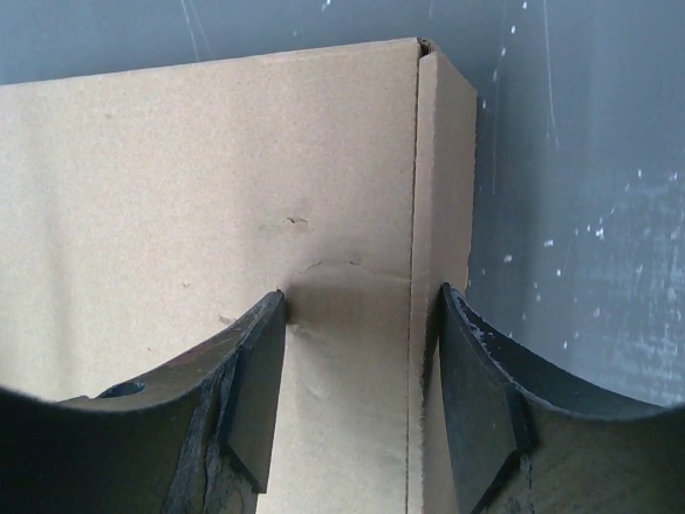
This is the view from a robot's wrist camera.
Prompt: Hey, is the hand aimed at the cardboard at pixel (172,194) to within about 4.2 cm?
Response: no

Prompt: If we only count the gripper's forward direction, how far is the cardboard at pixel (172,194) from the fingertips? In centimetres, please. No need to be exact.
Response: approx. 3 cm

